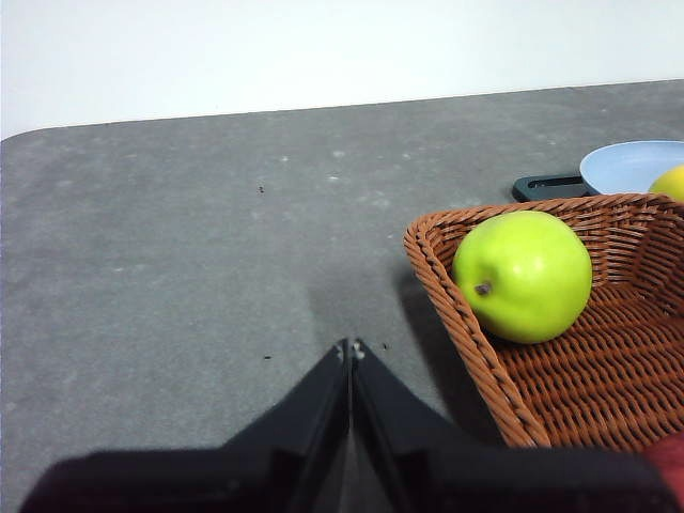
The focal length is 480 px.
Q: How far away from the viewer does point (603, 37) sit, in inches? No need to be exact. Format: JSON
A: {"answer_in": 31}
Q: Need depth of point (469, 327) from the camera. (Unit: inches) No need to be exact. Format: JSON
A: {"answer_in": 9}
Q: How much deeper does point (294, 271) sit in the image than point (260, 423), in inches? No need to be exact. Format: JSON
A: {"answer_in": 12}
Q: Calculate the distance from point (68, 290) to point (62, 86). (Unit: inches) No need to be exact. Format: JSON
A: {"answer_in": 17}
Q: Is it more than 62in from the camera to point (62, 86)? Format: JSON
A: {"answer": false}
